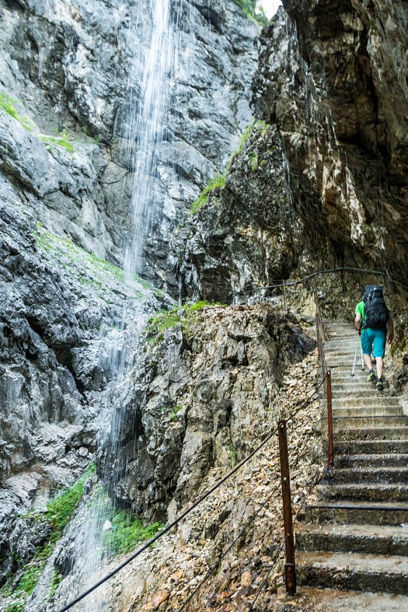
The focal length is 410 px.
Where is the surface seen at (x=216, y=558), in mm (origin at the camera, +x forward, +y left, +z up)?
(5023, -163, -3424)

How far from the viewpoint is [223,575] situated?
14.0 ft

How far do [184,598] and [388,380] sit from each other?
15.8 ft

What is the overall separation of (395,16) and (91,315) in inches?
844

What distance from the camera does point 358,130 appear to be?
6.21 meters

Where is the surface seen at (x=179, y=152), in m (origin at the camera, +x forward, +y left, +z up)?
(35.09, 1.72, 11.83)

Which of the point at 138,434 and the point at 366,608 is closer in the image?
the point at 366,608

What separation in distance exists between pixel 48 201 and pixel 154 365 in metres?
22.0

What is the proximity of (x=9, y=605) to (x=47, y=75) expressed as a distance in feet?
114

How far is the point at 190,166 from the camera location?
3467 cm

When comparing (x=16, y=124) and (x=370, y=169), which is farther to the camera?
(x=16, y=124)

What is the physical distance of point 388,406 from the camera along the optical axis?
593 cm

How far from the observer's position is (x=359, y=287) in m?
13.0

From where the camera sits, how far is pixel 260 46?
15622 millimetres

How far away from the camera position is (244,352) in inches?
323

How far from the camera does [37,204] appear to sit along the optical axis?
87.9 ft

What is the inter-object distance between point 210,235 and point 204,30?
89.9ft

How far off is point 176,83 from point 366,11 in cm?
3526

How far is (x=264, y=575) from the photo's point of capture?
3685 millimetres

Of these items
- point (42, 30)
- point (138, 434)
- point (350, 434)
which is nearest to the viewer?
point (350, 434)

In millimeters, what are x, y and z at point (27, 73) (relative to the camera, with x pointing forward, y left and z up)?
(33323, 12385, 16138)

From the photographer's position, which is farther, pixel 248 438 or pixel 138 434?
pixel 138 434

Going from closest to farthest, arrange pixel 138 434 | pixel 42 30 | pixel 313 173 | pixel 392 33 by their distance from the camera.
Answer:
pixel 392 33, pixel 138 434, pixel 313 173, pixel 42 30
